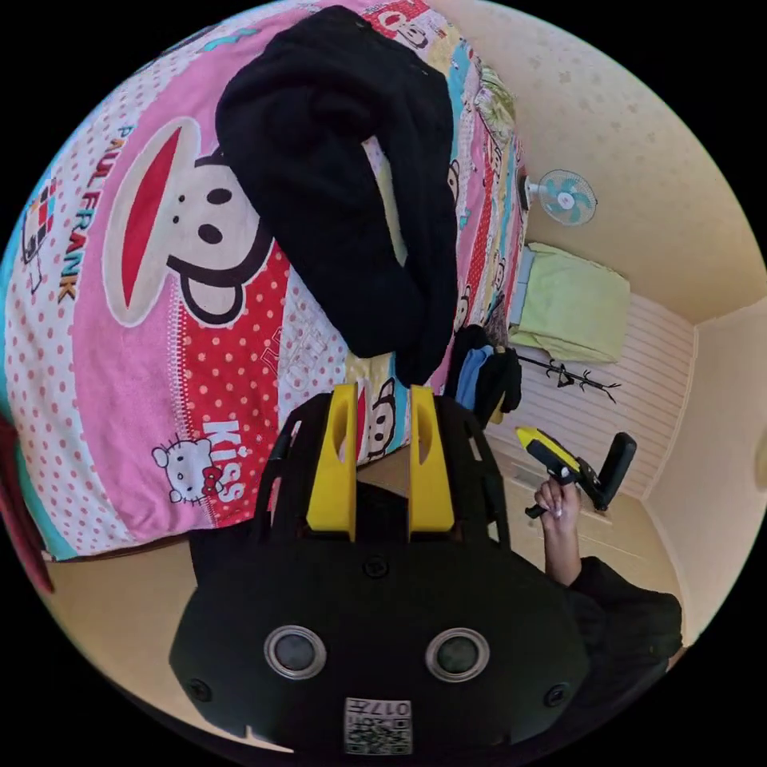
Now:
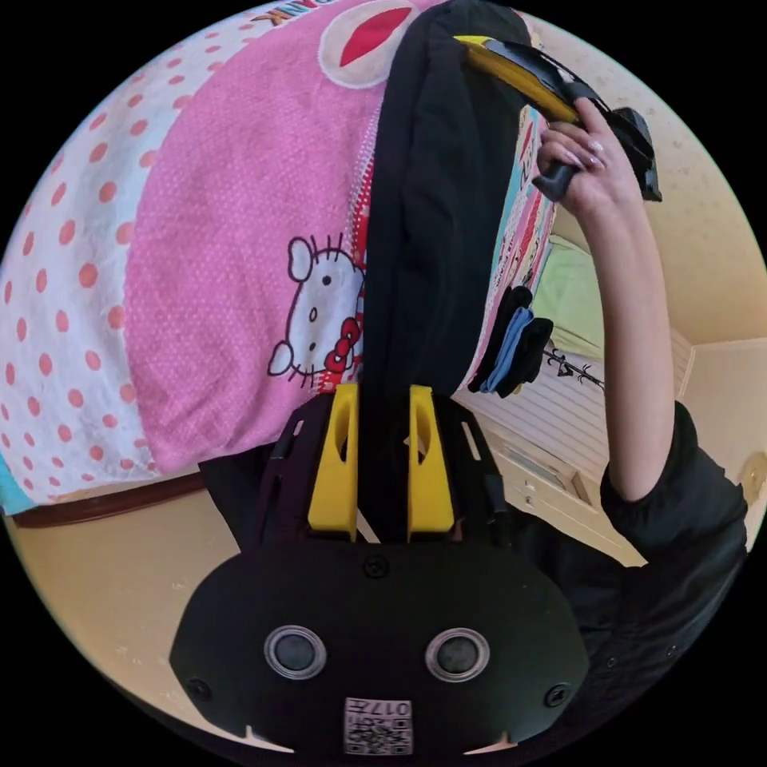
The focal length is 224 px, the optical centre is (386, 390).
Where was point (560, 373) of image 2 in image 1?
[560, 384]
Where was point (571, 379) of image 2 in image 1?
[573, 388]
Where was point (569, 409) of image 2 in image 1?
[575, 418]
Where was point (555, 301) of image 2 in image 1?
[544, 312]
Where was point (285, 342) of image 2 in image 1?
[176, 489]
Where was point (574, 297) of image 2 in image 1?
[564, 304]
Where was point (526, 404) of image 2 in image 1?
[531, 419]
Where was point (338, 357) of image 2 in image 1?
[211, 487]
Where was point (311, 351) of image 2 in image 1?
[192, 489]
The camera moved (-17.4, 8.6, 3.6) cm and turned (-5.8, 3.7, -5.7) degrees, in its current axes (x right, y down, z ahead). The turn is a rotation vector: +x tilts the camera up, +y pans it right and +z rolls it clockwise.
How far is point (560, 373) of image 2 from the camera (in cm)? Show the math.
Same point in image 1: (560, 384)
Lens distortion: too large to triangulate
Depth by eye ≈ 187.5 cm
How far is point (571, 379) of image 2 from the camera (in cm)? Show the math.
Same point in image 1: (573, 388)
Lens distortion: too large to triangulate
Depth by eye ≈ 190.4 cm
